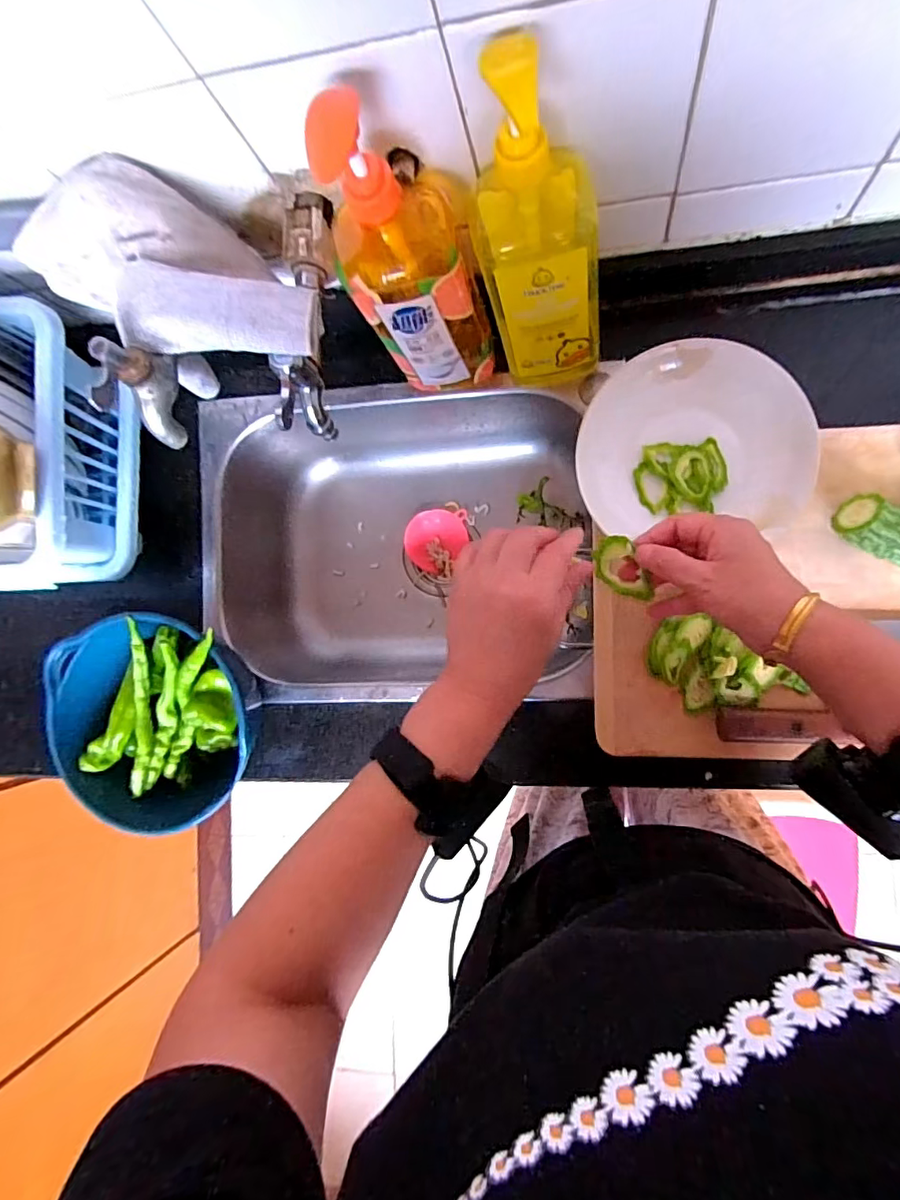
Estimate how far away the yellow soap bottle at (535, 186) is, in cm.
41.2
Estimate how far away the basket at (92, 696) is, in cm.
54.3
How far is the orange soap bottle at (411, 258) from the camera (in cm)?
42.3
